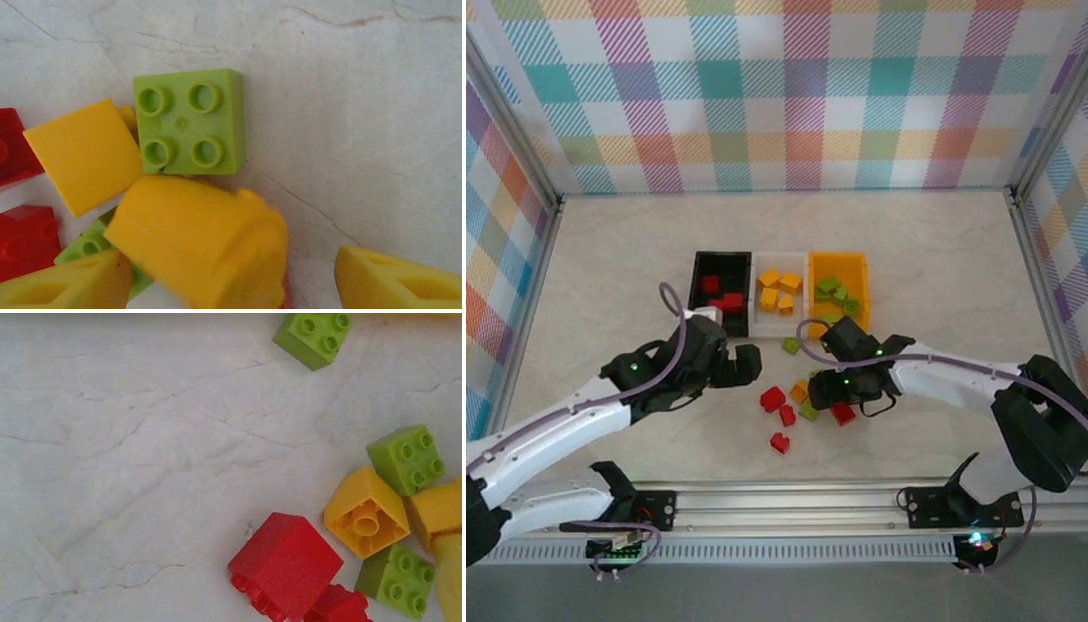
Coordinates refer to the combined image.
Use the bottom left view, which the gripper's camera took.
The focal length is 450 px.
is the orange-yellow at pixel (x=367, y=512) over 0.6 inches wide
Yep
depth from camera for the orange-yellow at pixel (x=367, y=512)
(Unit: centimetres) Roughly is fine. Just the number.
23
